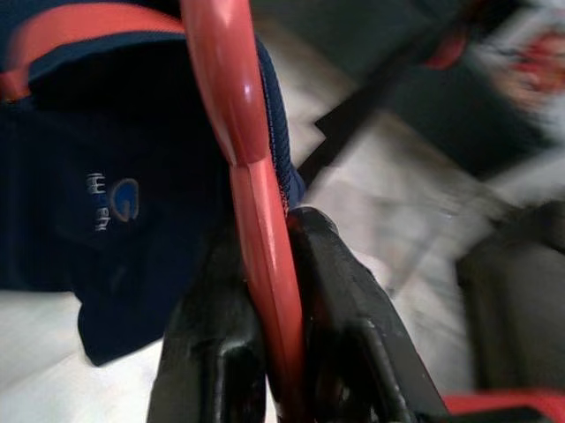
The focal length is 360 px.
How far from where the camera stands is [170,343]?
55 millimetres

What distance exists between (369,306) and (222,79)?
4.3 centimetres

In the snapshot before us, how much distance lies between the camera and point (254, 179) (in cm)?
6.0

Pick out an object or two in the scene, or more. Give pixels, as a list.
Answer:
- red hanger (243, 176)

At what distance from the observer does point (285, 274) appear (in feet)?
0.198

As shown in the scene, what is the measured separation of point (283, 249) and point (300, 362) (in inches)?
0.79

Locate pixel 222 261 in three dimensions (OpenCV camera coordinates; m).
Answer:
(-0.011, 0.010, 0.066)

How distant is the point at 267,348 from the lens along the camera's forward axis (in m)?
0.060

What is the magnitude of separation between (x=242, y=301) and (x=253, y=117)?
0.030 meters

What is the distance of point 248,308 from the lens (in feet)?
0.189

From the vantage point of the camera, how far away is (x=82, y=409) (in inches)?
24.75

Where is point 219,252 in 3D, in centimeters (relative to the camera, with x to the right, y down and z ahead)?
(-1.2, 0.9, 6.9)

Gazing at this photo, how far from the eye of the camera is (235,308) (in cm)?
5.6

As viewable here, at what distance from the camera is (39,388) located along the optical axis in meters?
0.614

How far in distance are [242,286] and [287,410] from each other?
0.95 inches
